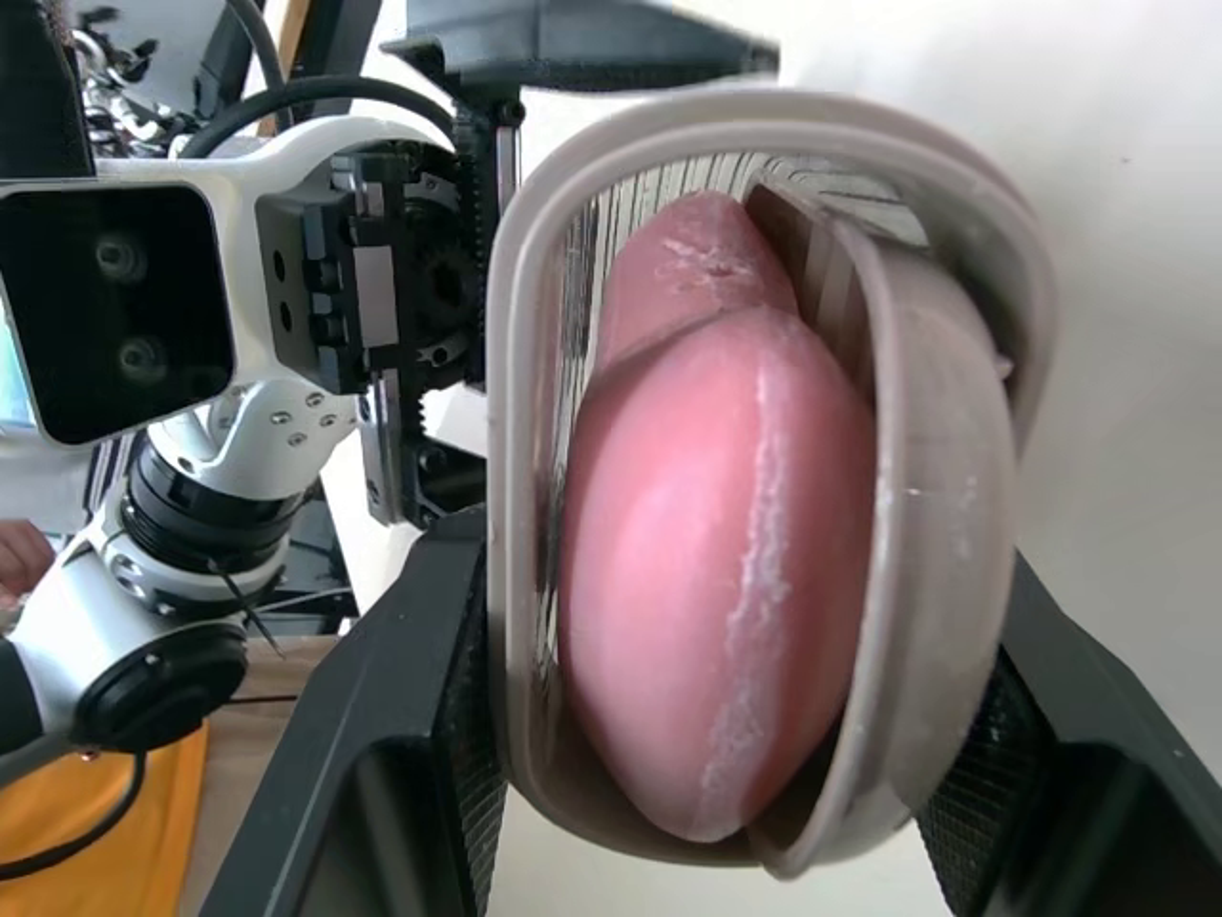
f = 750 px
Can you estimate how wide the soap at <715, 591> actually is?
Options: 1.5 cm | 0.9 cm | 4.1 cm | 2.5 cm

2.5 cm

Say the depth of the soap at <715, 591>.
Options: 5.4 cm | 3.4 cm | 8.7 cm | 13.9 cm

5.4 cm

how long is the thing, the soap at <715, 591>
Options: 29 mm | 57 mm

57 mm

